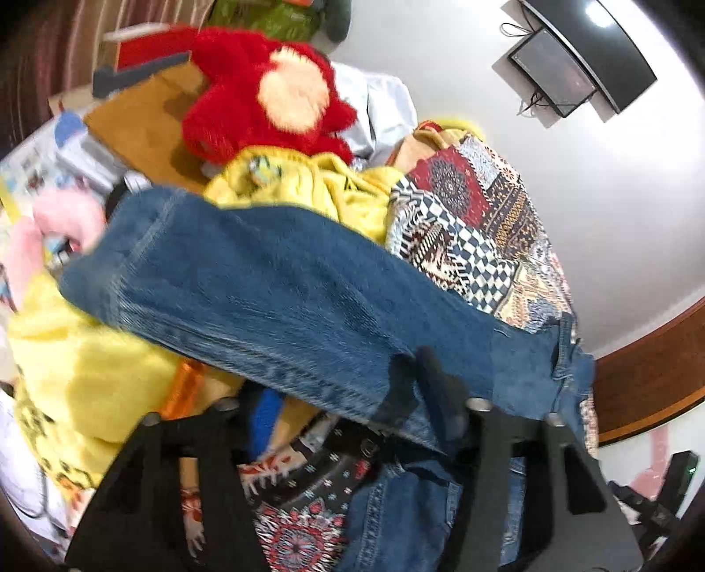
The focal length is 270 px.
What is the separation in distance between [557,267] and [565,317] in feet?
1.52

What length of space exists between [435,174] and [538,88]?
3.574 ft

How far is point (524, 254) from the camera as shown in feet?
1.75

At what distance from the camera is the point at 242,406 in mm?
75

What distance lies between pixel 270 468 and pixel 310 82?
43.2 centimetres

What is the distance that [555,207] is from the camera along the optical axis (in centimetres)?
118.3

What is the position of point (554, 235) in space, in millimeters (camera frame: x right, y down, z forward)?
(1220, -292, 1284)

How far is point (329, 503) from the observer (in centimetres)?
15.9

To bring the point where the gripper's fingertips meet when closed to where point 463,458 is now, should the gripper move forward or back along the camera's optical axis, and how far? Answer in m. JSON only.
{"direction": "back", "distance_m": 0.069}

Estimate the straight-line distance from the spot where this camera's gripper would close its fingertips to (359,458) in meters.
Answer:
0.12

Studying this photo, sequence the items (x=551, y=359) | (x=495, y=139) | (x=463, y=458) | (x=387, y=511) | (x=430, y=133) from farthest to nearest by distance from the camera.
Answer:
(x=495, y=139) > (x=430, y=133) > (x=551, y=359) > (x=387, y=511) > (x=463, y=458)

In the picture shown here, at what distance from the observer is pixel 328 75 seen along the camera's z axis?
1.070ft

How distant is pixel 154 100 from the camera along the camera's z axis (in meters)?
0.25

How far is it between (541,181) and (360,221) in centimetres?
142.4

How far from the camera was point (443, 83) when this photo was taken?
102.2 centimetres

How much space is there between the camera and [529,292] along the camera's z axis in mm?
387

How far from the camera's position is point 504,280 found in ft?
1.21

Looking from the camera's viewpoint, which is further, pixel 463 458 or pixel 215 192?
pixel 215 192

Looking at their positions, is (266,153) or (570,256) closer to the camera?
(266,153)

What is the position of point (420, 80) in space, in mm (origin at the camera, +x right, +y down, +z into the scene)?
(341, -1025, 1057)

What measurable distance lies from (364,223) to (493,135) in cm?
130.2

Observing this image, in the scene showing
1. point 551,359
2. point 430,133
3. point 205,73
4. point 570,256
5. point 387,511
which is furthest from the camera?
point 570,256

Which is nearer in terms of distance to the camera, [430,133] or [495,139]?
[430,133]

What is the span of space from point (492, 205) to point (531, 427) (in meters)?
0.56

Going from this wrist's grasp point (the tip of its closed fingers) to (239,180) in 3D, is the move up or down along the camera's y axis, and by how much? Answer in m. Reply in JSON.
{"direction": "up", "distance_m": 0.141}

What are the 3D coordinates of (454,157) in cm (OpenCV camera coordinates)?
(20.2, -25.0, 46.8)

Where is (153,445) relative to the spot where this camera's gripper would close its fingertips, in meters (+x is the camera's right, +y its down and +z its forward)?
(-0.054, 0.009, -0.082)
